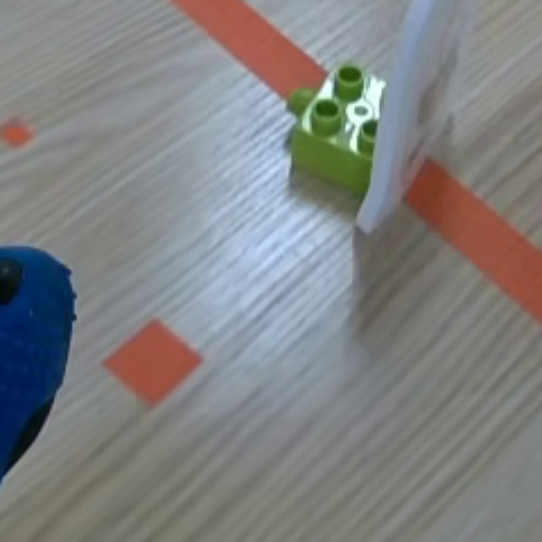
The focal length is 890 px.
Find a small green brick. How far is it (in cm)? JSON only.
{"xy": [335, 129], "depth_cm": 27.0}
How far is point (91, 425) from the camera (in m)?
0.236
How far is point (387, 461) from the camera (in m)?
0.241
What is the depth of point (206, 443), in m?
0.237
